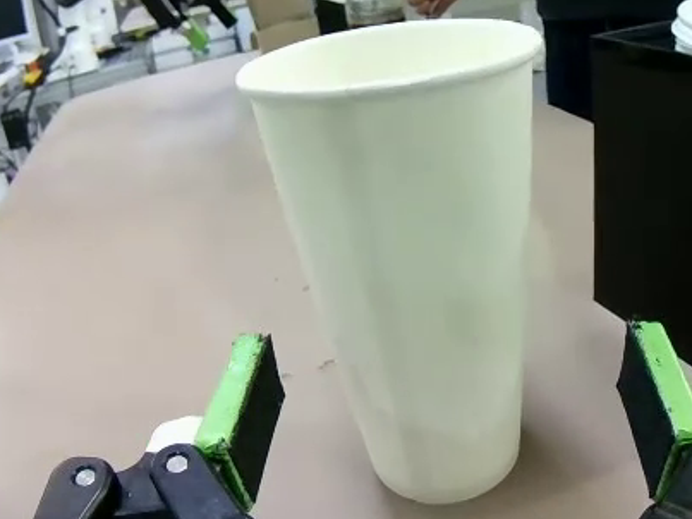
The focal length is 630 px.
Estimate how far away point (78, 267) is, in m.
0.434
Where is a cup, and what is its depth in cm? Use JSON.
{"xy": [399, 258], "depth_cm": 16.0}
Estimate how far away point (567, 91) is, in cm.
73.0
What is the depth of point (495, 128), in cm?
15.4
